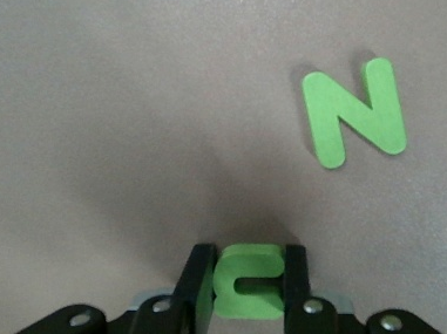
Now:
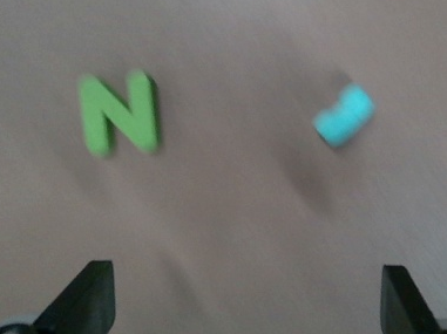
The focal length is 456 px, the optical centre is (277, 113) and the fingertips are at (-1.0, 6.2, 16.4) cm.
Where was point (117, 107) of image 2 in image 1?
[353, 102]
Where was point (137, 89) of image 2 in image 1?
[380, 78]
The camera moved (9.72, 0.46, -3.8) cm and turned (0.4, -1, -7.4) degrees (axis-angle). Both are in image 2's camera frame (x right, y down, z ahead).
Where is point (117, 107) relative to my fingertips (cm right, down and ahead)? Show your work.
Match in image 1: (353, 102)
Lens distortion: small
Without the rotation = (353, 102) rotated by (-0.4, 1, 7.4) degrees = (362, 116)
Disparity in x = 362 - 117 = 245 px
Pixels from centre = 362 - 277 = 85 px
Depth = (focal length * move right - pixels from centre * move ahead) / disparity = (456 * 9.72 - 85 * (-3.8)) / 245 = (4432.32 - (-323)) / 245 = 4755.32 / 245 = 19.4 cm
Right of the camera = (x - centre x) * depth / focal length = (117 - 277) * 19.4 / 456 = -6.8 cm
Down from the camera = (y - centre y) * depth / focal length = (107 - 113) * 19.4 / 456 = -0.3 cm
Offset = (right, down, depth) - fingertips = (-6.8, -0.3, 19.4) - (-1.0, 6.2, 16.4) = (-5.8, -6.5, 3.0) cm
Is that point where the fingertips would close? no
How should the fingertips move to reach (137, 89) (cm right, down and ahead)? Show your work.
Match in image 1: (380, 78)
Lens distortion: small
Without the rotation = (380, 78) rotated by (-0.4, 1, 7.4) degrees = (392, 95)
Disparity in x = 392 - 137 = 255 px
Pixels from centre = 392 - 277 = 115 px
Depth = (focal length * move right - pixels from centre * move ahead) / disparity = (456 * 9.72 - 115 * (-3.8)) / 255 = (4432.32 - (-437)) / 255 = 4869.32 / 255 = 19.1 cm
Right of the camera = (x - centre x) * depth / focal length = (137 - 277) * 19.1 / 456 = -5.9 cm
Down from the camera = (y - centre y) * depth / focal length = (89 - 113) * 19.1 / 456 = -1.0 cm
Offset = (right, down, depth) - fingertips = (-5.9, -1.0, 19.1) - (-1.0, 6.2, 16.4) = (-4.9, -7.2, 2.7) cm
Is that point where the fingertips would close? no
